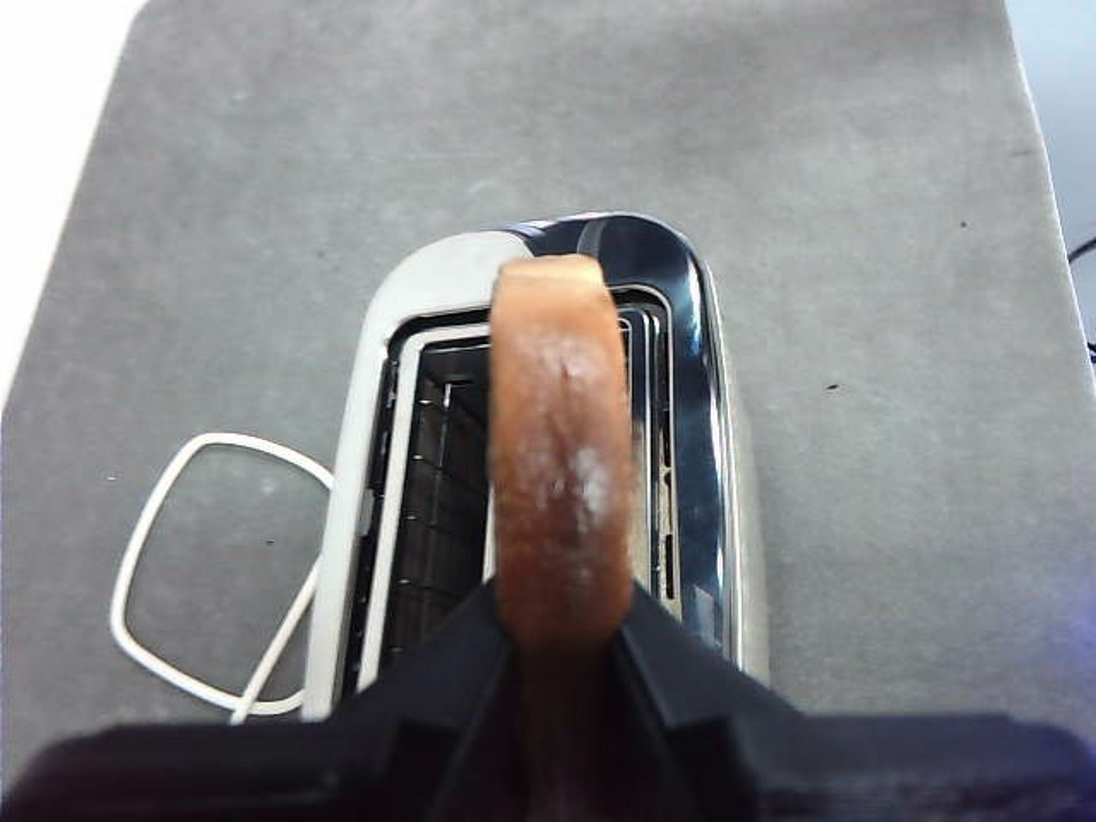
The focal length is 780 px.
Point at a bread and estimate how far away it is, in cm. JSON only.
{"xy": [559, 463], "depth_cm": 9.1}
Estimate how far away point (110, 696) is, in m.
0.525
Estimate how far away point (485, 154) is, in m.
0.598
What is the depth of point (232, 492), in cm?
55.5
